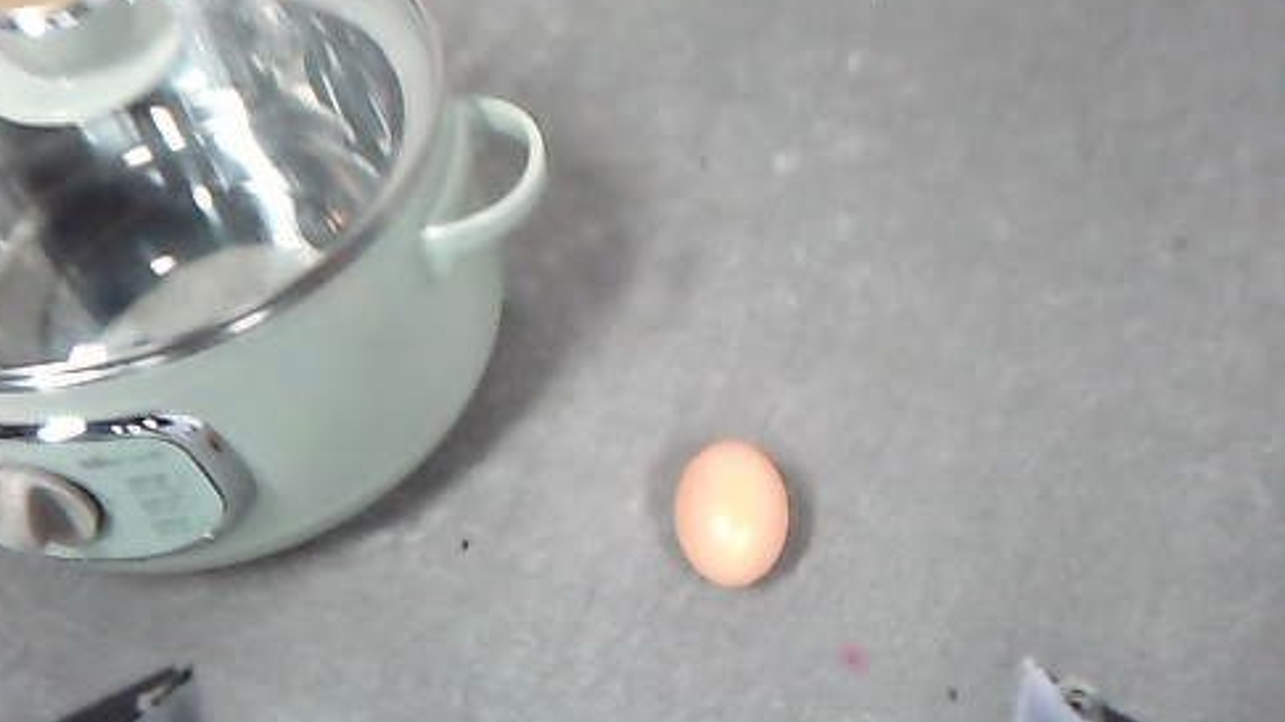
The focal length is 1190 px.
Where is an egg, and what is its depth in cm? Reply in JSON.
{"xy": [731, 493], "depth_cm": 43.4}
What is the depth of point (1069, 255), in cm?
53.1
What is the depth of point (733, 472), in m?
0.44
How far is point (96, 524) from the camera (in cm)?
39.7
